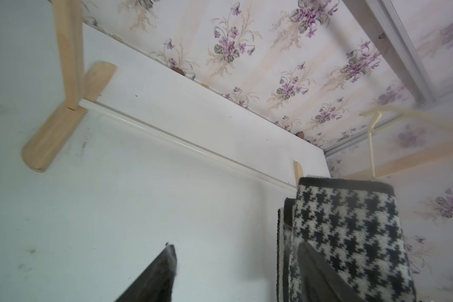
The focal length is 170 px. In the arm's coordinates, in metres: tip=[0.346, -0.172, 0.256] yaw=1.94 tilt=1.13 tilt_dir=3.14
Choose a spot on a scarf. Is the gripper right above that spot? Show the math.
Scarf: pixel (344, 220)
Where the gripper would land: (140, 258)
Gap right in the image ~ 0.198 m
Gap up in the image ~ 0.040 m
Image right, in the arm's axes = (cos(yaw), sin(yaw)) = (cos(1.94), sin(1.94)) = (-0.361, 0.933)
Image up, in the arm's axes = (-sin(yaw), cos(yaw)) = (-0.933, -0.361)
Move = gap right * image right + gap up * image up = 0.198 * (-0.361, 0.933) + 0.040 * (-0.933, -0.361) = (-0.109, 0.170) m
New position = tip + move = (0.346, -0.172) + (-0.109, 0.170) = (0.237, -0.002) m
Distance to move = sqrt((-0.109)**2 + 0.170**2) = 0.202 m
Lined up (within 0.02 m)? 0.202 >= 0.02, so no
